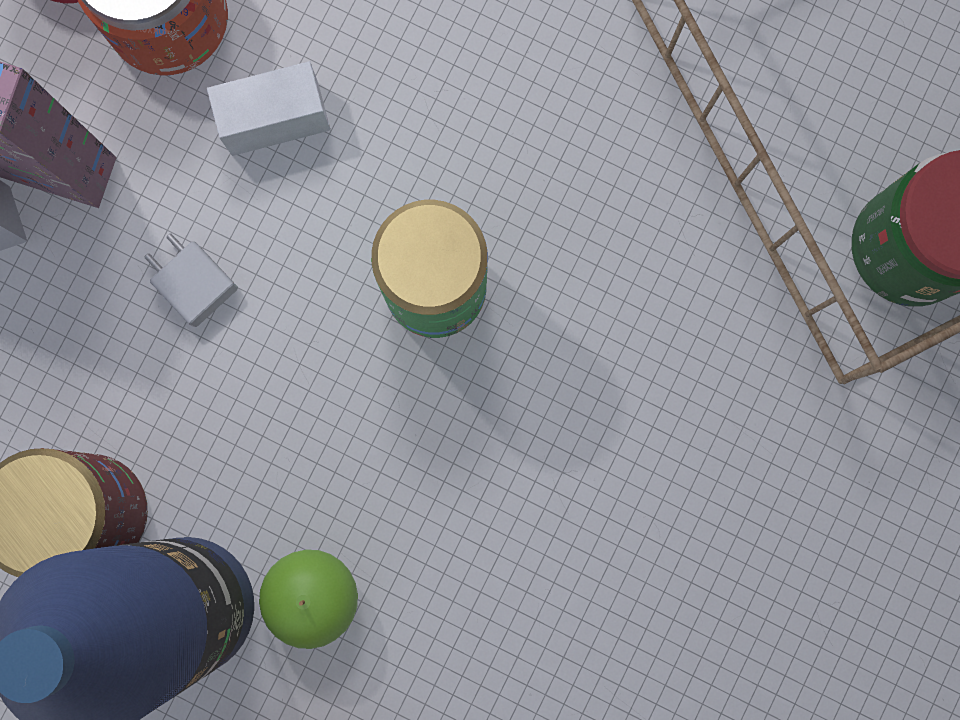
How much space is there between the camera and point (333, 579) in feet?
2.730

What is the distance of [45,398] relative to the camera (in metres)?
0.891

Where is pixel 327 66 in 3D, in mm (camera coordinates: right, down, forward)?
(-101, -194, 913)

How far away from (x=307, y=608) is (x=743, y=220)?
1.225 ft

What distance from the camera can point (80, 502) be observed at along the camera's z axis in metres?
0.775

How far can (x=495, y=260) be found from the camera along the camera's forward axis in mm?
900

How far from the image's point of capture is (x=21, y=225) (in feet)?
2.948

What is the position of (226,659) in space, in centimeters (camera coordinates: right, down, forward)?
(-15.4, 18.2, 84.0)

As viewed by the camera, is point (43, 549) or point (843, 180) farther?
point (843, 180)

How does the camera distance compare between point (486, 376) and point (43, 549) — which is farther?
point (486, 376)

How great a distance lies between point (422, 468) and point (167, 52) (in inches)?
12.09

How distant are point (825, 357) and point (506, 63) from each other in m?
0.284

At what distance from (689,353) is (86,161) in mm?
399

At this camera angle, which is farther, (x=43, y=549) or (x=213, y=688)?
(x=213, y=688)

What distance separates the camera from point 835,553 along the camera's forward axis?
2.895ft

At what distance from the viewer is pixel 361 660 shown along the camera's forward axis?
875 millimetres

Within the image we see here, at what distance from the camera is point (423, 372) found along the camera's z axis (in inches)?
35.16
